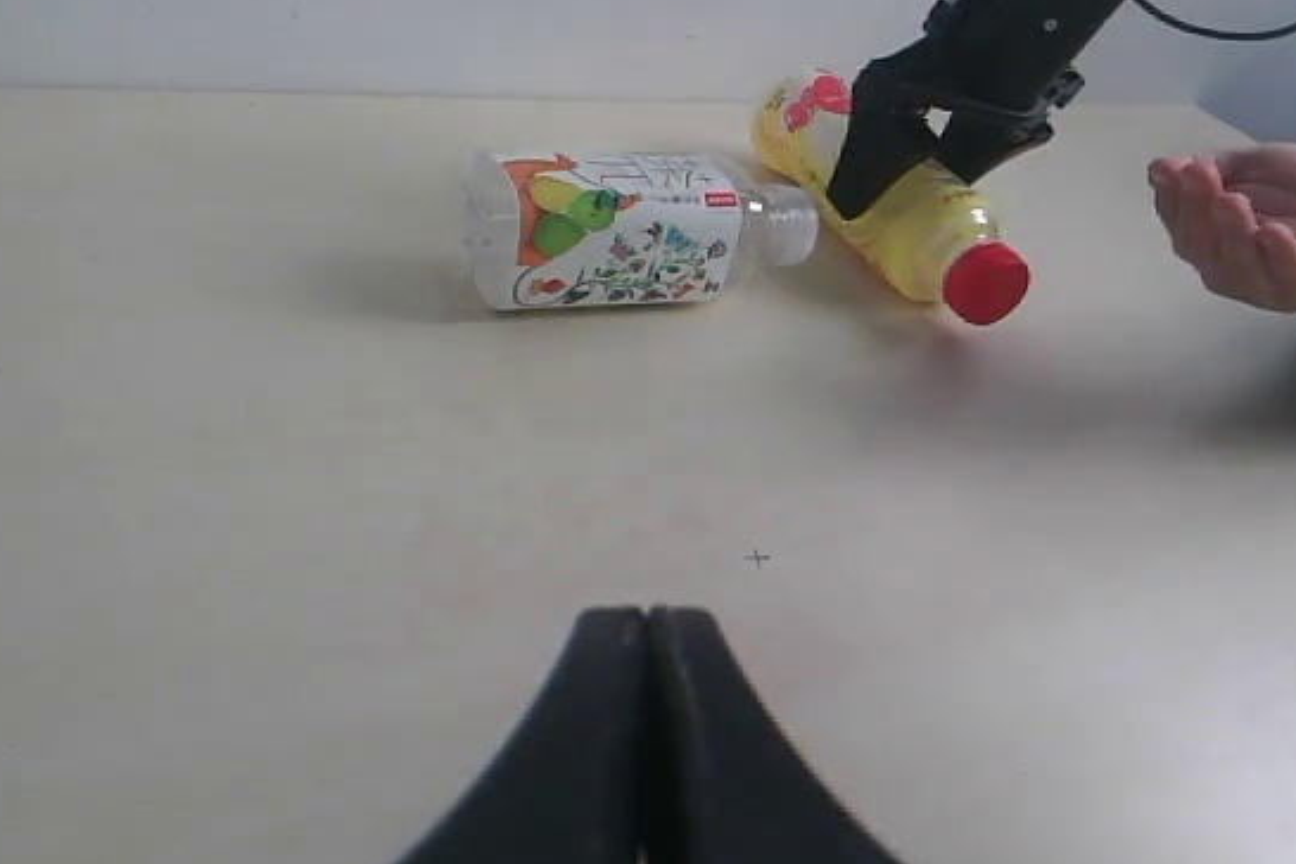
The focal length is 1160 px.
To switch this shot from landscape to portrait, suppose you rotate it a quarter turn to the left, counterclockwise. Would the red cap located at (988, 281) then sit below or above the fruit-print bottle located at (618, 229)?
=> above
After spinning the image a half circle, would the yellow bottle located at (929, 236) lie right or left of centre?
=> left
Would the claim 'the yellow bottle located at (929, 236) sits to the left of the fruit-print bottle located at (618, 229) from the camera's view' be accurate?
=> no
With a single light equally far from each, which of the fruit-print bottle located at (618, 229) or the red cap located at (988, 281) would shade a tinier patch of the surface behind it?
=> the red cap
